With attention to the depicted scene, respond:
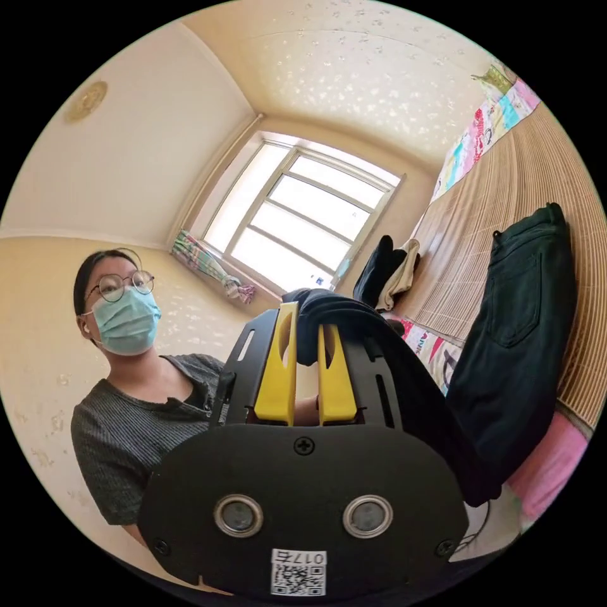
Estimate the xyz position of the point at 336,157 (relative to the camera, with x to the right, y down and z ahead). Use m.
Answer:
(0.488, -2.249, 2.033)

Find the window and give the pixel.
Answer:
(303, 215)

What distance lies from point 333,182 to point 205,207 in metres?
2.133

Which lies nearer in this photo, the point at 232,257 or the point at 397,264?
the point at 397,264

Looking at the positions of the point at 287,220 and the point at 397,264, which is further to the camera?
the point at 287,220

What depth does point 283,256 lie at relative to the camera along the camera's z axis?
243.7 cm

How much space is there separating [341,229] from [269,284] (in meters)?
1.245

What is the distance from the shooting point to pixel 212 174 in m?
2.270

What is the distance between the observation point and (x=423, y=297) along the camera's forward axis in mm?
624

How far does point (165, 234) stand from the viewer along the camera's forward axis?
8.069 feet

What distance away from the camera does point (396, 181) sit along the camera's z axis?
176.8 centimetres

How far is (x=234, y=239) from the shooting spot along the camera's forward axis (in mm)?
2618

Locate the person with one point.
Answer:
(140, 392)

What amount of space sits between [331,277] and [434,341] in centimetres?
191.2

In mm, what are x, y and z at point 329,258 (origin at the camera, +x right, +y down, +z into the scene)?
(338, -685, 2288)

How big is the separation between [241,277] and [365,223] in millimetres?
1807

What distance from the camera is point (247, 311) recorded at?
93.33 inches

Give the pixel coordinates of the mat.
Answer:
(481,241)

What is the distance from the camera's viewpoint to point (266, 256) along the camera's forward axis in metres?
2.503
